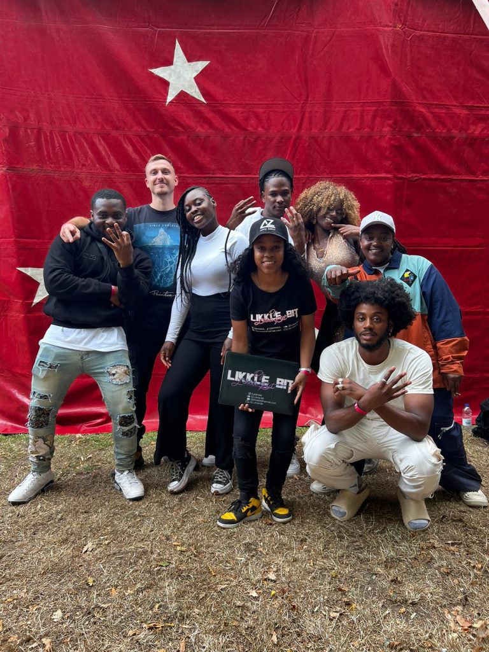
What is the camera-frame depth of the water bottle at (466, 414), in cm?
468.0
